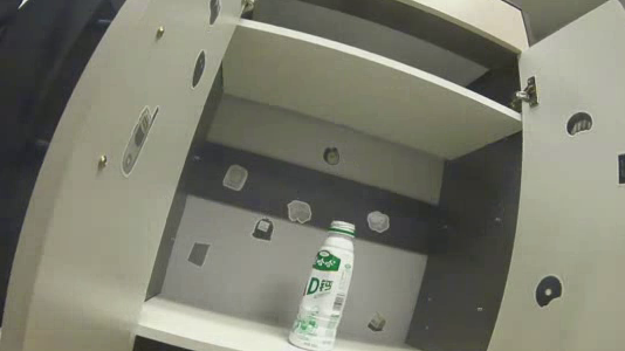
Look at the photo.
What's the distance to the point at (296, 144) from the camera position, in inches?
28.7 inches
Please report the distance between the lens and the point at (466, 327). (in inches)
20.3 inches
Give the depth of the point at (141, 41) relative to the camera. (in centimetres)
18.9 centimetres
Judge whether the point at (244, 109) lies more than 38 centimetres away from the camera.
yes
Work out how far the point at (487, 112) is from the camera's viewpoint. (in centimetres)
53.9 centimetres
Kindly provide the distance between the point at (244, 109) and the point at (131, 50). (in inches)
21.4 inches
